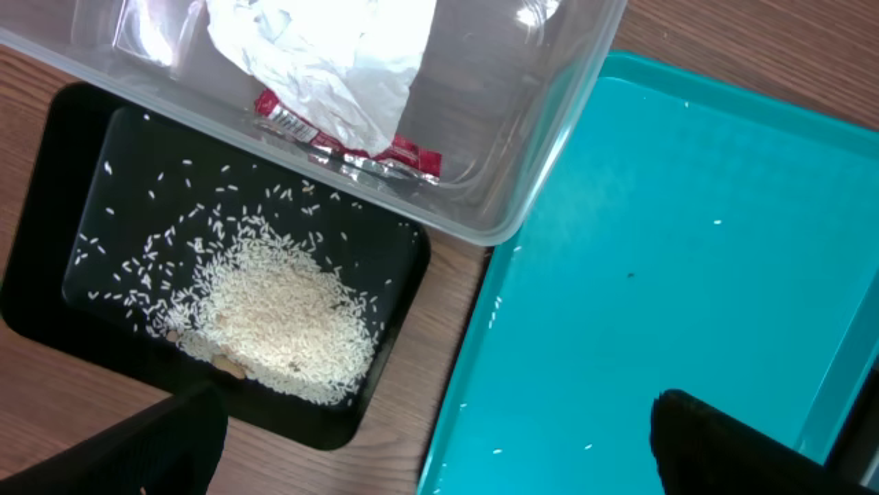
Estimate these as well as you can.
Along the gripper's pointing direction, the teal tray at pixel <679, 279> lies ahead of the fingertips by 22.7 centimetres.
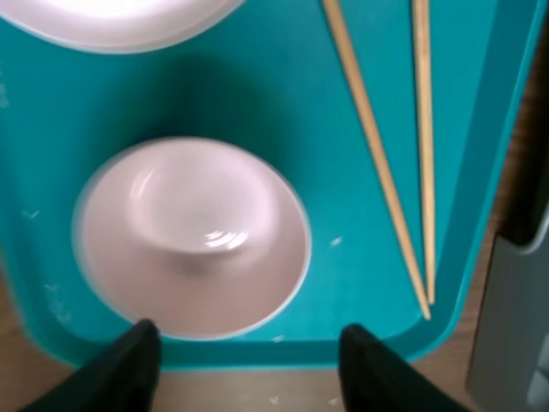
Along the gripper's pointing direction, the round pale plate at pixel <213, 304> lies ahead of the fingertips by 11.1 centimetres.
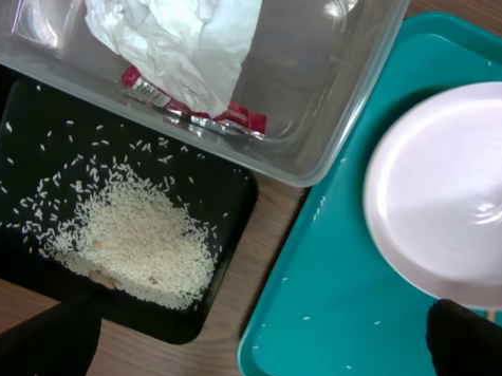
Along the gripper's pointing direction, the teal tray at pixel <338, 323> lies ahead of the fingertips by 19.4 centimetres.
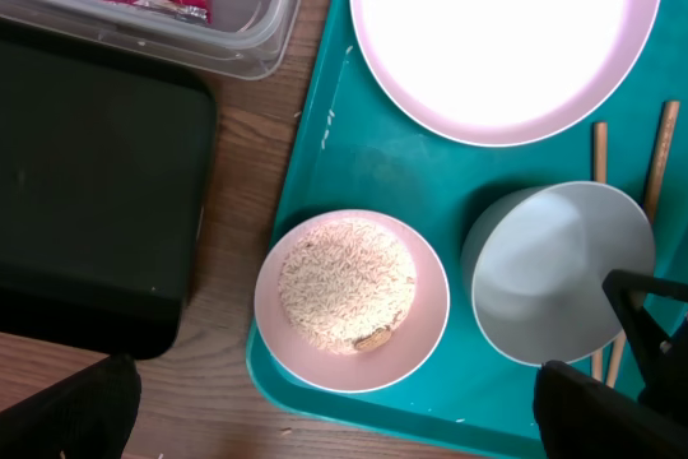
Along the gripper's pointing direction, the round pale plate at pixel <497, 69> lies ahead of the fingertips by 21.9 centimetres.
